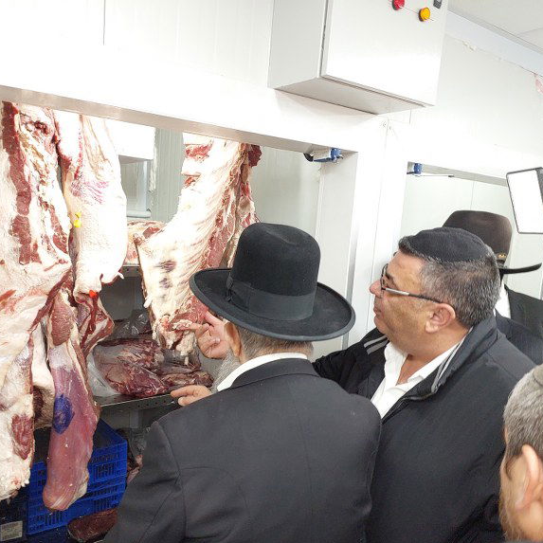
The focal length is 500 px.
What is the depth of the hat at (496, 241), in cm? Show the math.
Opposite edges: (457, 210), (532, 272)
True size ≈ 27.3 cm
Apparent size = √((532 − 457)² + (272 − 210)²) = 97 px
Distance = focal length × true size ÷ apparent size = 500 × 27.3 ÷ 97 = 140.7 cm
